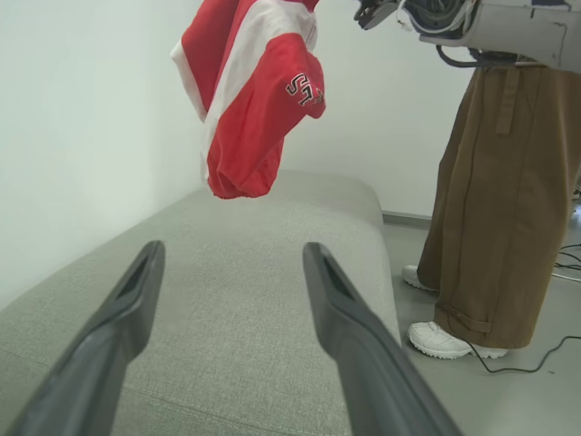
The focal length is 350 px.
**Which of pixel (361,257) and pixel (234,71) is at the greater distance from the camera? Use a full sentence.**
Seen from the camera, of pixel (361,257) and pixel (234,71) the further one is pixel (361,257).

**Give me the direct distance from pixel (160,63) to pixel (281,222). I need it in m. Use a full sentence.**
The distance separating pixel (160,63) and pixel (281,222) is roughly 0.447 m.

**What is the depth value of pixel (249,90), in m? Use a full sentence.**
Pixel (249,90) lies at roughly 0.278 m from the camera.

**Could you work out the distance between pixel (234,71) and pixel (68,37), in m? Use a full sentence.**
The segment joining pixel (234,71) and pixel (68,37) has a length of 0.414 m.

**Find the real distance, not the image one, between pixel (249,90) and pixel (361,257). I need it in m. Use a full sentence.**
Measured point to point, pixel (249,90) and pixel (361,257) are 0.387 m apart.

